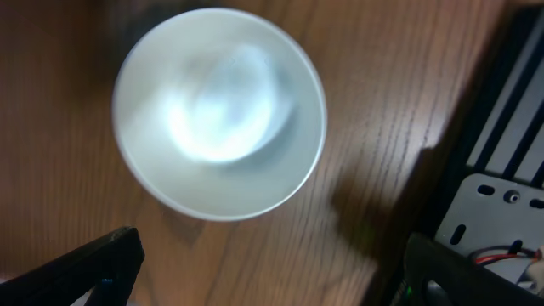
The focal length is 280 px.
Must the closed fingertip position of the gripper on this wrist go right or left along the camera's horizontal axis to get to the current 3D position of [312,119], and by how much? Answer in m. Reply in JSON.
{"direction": "right", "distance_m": 0.028}

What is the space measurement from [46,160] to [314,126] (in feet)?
0.69

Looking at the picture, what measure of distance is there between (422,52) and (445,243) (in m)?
0.13

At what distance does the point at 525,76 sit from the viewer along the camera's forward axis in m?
0.16

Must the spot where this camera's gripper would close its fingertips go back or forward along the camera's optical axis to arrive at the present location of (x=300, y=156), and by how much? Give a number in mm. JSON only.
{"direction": "forward", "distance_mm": 88}

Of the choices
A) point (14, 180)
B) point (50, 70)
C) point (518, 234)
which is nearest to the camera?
point (518, 234)

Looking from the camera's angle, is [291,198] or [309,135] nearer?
[309,135]

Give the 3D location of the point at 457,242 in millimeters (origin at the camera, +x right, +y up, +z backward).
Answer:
(124, -60, -180)

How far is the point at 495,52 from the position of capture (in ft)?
0.59

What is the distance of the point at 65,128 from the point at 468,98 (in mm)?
294

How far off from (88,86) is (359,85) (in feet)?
0.63

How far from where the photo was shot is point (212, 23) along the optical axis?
0.16 meters

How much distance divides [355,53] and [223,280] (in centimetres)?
21.1

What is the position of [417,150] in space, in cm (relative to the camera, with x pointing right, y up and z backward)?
(10.8, 0.1, -20.0)

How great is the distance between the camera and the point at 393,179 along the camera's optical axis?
20.7 cm

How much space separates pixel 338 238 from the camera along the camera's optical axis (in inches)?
8.78

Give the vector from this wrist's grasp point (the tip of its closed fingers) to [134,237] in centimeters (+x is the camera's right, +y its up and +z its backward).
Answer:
(-4.6, 0.6, 0.2)

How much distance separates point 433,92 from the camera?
0.617 ft

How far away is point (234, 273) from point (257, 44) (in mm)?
186

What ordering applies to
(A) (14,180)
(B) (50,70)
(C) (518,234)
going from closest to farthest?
(C) (518,234) → (B) (50,70) → (A) (14,180)

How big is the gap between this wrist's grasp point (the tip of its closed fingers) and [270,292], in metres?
0.17

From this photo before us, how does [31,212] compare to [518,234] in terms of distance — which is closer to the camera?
[518,234]

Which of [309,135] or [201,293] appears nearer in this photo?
[309,135]

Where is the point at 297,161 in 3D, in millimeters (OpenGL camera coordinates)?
(18, -7, -184)

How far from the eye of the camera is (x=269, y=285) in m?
0.24

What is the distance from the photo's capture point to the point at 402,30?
17.8 centimetres

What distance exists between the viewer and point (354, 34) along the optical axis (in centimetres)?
18.0
